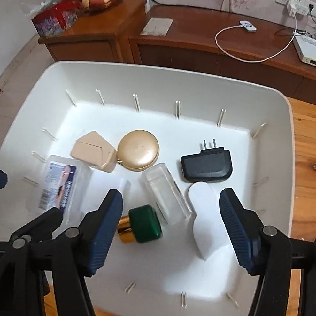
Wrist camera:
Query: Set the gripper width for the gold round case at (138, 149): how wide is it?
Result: About 53 mm.
